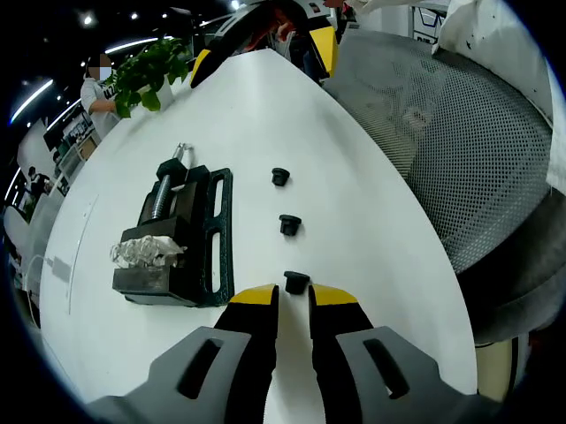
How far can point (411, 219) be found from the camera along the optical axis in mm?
149

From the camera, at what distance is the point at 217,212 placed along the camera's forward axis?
18.0 cm

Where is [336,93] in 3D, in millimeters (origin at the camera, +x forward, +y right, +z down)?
(330, 96, -236)

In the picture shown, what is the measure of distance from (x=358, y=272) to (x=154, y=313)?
188 mm

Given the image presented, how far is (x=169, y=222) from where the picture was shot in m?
0.125

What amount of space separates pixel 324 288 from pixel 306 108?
0.298 meters

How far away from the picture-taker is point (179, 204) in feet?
0.532

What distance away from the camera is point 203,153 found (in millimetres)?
255

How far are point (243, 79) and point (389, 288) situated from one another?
669 mm

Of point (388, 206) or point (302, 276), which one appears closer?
point (302, 276)

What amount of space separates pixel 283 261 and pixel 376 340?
101 millimetres

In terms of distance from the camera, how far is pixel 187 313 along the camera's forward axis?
122 millimetres

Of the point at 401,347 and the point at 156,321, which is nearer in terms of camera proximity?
the point at 401,347

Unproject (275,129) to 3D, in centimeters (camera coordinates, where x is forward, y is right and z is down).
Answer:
(26.4, -2.3, -11.6)

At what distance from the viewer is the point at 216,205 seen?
7.34 inches

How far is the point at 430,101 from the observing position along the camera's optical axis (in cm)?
16.3

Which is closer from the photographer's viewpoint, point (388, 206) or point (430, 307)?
point (430, 307)
